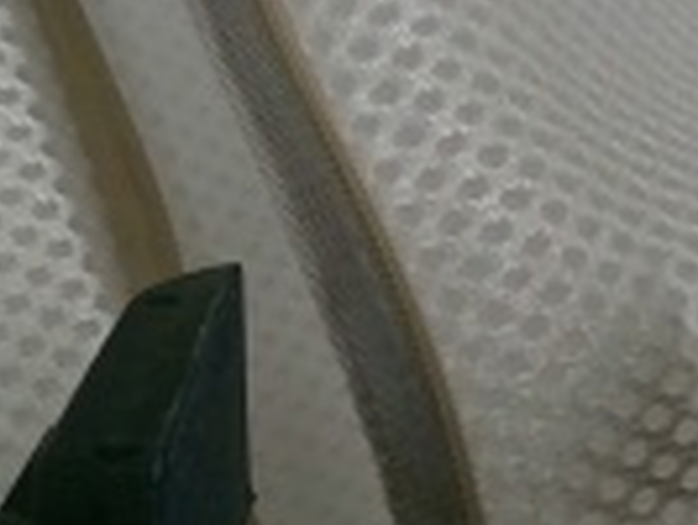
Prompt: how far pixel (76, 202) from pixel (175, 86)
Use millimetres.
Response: 16 millimeters

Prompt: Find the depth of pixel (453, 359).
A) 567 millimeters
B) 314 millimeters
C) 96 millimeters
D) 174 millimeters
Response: C)

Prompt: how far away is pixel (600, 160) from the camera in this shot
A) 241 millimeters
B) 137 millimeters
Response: B)

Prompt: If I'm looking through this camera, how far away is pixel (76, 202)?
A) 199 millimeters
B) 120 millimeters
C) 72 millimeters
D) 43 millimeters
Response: B)

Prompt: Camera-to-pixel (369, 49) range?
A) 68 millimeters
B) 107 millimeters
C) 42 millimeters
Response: B)

